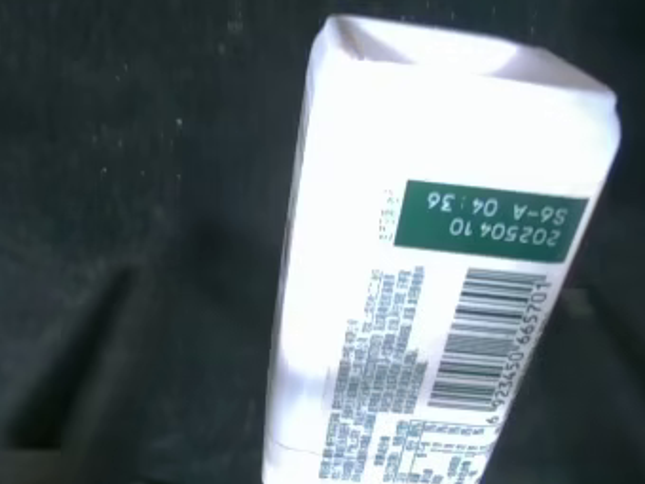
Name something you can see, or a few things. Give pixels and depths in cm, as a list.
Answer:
- white carton (441, 262): 8.5 cm

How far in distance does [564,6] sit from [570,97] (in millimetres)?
38

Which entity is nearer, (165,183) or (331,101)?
(331,101)

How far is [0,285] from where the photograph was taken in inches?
5.37

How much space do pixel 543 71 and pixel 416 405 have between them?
0.05 meters

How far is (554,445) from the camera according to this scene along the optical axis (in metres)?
0.16

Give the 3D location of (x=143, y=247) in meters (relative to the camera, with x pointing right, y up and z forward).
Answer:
(-0.039, -0.001, 0.131)

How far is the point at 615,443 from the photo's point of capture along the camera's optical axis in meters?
0.09

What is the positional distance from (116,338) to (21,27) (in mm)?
59

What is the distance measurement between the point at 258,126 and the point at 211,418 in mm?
80

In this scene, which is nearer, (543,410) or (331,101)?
(331,101)

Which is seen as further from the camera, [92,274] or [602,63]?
[92,274]

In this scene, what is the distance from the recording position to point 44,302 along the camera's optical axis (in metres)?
0.14

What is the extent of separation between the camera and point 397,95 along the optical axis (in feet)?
0.24

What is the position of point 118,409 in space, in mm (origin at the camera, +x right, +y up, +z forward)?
(-29, -24, 84)

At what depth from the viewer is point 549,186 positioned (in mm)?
81

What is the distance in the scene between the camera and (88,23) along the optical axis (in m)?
0.11

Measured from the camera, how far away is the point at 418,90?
0.07 meters
